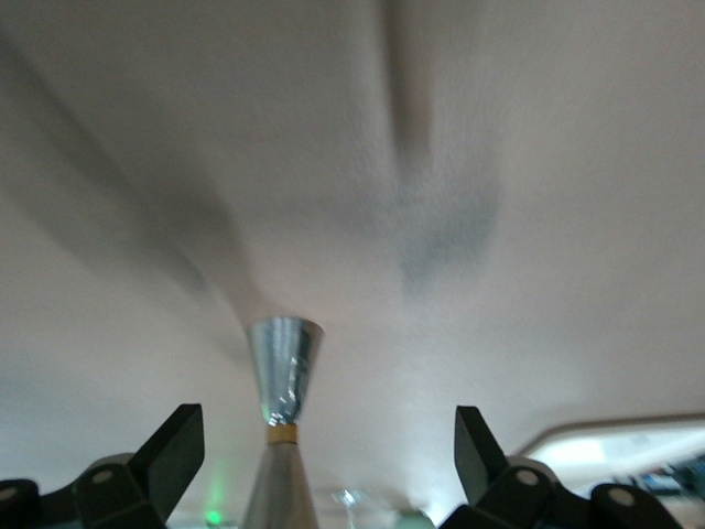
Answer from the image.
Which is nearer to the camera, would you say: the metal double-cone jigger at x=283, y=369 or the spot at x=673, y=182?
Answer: The spot at x=673, y=182
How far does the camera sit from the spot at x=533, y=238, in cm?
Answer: 17.0 cm
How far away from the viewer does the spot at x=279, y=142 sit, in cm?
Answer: 12.5 cm
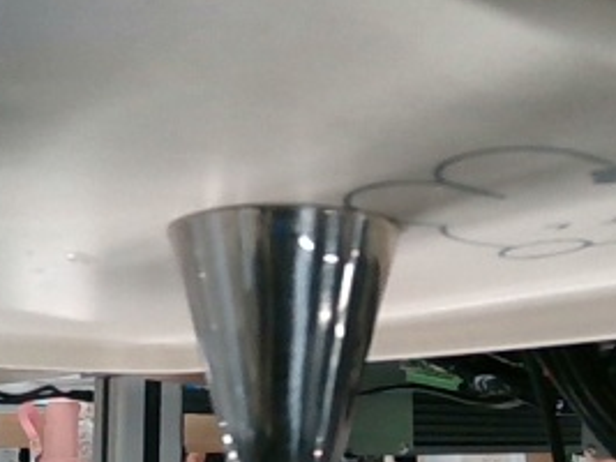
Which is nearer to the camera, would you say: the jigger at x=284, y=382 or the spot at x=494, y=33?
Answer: The spot at x=494, y=33
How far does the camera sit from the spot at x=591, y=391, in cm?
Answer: 28.7 cm
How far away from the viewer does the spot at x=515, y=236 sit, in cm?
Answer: 16.8 cm
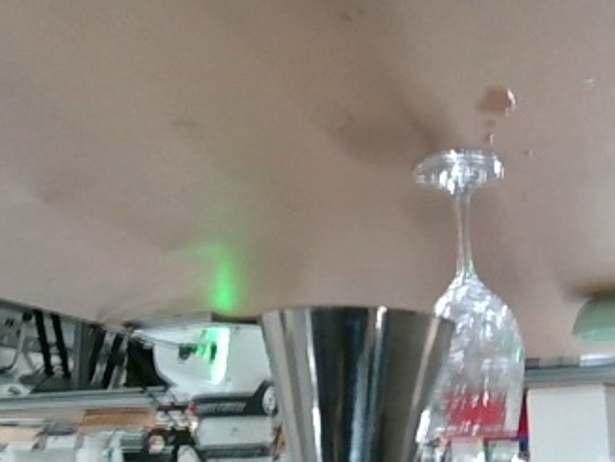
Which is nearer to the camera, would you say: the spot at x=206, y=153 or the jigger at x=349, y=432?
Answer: The jigger at x=349, y=432
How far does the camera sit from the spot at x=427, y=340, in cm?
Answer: 13.4 cm
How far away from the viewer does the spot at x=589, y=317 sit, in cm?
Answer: 95.8 cm
